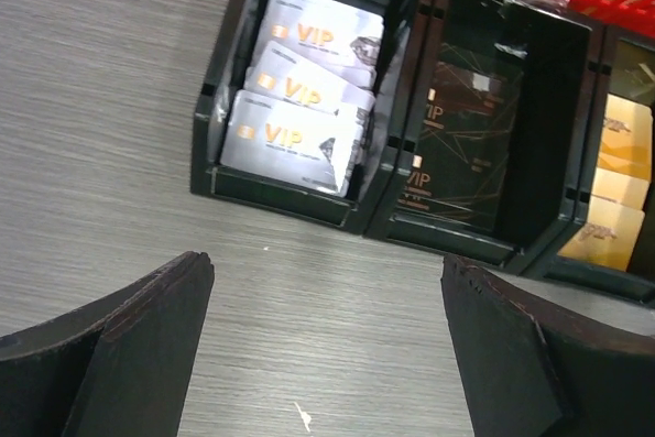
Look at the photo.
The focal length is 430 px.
Input: Is the gold card at (x=606, y=241) within a radius of 380 mm around the gripper fingertips?
Output: Yes
Input: What is the forward (approach-axis) distance from the jaw tips to the gold-and-grey credit card at (x=331, y=32) (mm)? Leave out the unit.
Output: 222
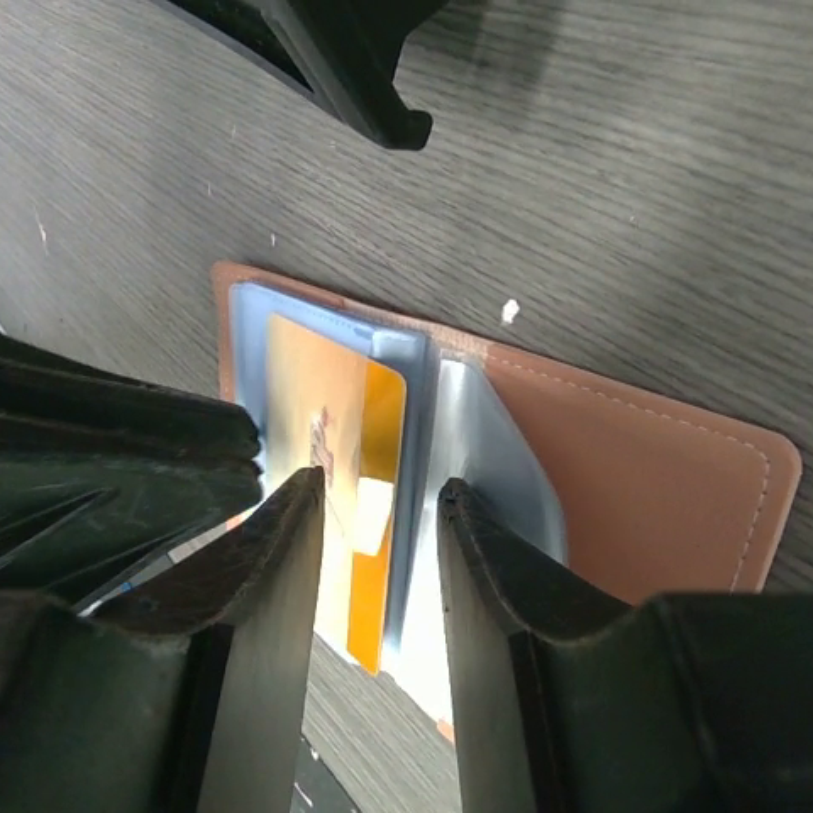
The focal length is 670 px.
Input: Is the tan leather within a radius of 80 mm around the gripper fingertips?
Output: Yes
